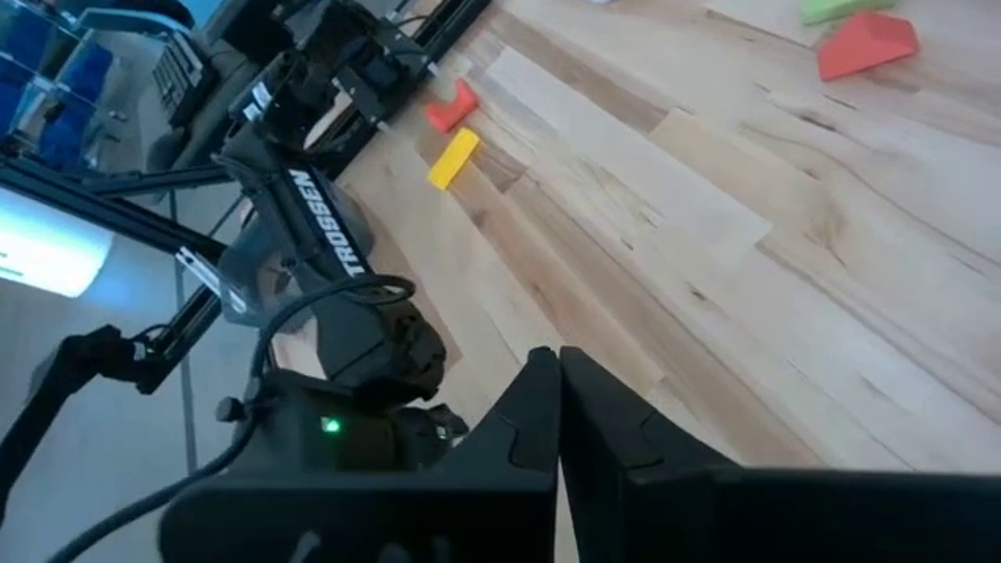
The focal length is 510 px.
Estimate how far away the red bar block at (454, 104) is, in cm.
64.7
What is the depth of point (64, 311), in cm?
367.9
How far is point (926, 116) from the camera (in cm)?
33.8
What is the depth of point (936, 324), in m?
0.29
